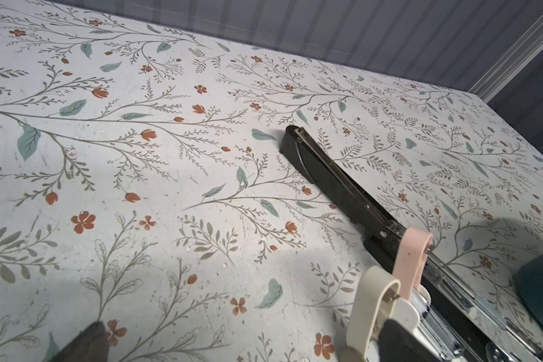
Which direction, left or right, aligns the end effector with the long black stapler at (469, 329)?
Right!
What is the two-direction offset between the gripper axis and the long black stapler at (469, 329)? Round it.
0.20 m right, then 0.13 m down.
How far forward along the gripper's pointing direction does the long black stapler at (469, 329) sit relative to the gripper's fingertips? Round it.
Approx. 0.09 m.
